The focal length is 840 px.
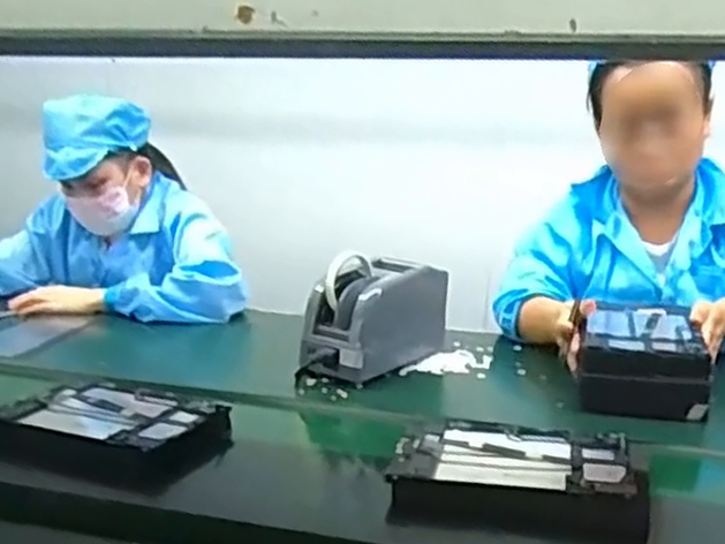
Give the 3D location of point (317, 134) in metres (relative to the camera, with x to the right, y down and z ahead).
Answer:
(-0.106, -0.329, 2.136)

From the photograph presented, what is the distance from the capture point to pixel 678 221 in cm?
122.5

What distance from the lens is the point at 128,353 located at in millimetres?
1425

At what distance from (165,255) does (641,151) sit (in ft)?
2.69

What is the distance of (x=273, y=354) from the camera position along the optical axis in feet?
4.86

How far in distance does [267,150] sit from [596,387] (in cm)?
129.0

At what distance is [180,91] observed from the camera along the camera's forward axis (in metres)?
1.95

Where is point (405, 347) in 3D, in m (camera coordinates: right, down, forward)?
(0.060, 0.107, 1.151)

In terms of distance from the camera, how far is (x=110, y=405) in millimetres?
1017

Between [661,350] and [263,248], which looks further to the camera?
[263,248]

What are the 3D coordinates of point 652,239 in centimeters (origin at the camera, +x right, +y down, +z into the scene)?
(42.8, -4.5, 122.8)

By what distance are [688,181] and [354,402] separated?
0.59m

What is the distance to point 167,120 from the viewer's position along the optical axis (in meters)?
1.98

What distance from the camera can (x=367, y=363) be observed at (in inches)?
43.13

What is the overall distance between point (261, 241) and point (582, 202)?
1.11 m

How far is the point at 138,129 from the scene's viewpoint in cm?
154.5

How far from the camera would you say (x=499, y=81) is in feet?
6.97

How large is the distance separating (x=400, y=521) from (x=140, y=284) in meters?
0.76

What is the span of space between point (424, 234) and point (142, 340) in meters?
1.00

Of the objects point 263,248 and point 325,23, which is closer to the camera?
point 325,23

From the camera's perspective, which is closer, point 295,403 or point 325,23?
point 325,23

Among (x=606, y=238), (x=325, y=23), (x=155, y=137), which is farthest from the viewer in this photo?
(x=155, y=137)

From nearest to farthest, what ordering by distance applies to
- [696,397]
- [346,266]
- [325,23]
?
[325,23] < [696,397] < [346,266]
